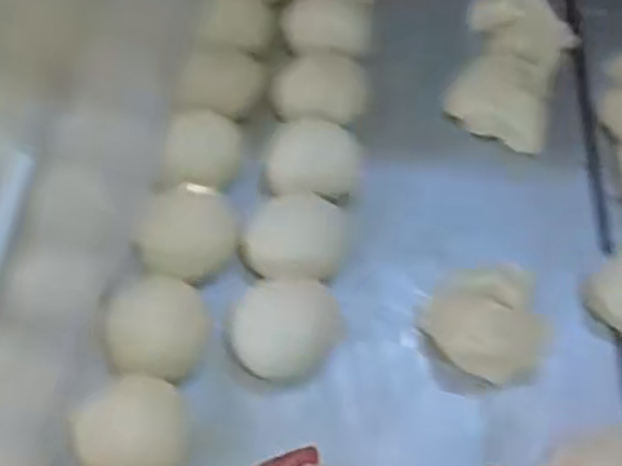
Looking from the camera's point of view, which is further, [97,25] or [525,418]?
[97,25]

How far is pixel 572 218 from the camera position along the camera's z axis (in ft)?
2.457

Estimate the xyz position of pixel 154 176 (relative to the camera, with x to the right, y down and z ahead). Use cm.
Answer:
(-14.6, -5.3, 71.2)

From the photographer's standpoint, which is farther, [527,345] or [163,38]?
[163,38]

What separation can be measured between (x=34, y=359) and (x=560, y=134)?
555 millimetres

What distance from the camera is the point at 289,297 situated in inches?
24.84

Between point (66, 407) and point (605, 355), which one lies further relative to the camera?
point (605, 355)

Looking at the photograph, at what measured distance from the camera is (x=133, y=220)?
2.232ft

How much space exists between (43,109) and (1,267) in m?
0.178

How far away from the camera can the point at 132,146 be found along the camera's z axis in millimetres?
725

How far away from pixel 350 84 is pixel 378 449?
38.9 cm

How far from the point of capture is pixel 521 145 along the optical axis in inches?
30.25

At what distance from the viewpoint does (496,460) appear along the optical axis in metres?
0.630

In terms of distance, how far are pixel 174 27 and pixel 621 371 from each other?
0.544m

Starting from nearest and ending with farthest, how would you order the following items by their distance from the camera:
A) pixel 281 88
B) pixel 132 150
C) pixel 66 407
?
pixel 66 407
pixel 132 150
pixel 281 88

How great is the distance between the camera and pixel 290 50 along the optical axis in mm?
824

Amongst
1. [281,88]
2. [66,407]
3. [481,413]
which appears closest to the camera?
[66,407]

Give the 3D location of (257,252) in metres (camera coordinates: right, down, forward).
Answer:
(-0.048, 0.017, 0.687)

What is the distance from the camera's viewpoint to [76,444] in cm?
57.0

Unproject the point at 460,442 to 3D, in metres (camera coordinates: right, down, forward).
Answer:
(0.123, 0.172, 0.630)

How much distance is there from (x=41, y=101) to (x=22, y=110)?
20 mm

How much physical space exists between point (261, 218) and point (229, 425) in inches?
7.31

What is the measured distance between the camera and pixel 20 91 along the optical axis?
745 mm
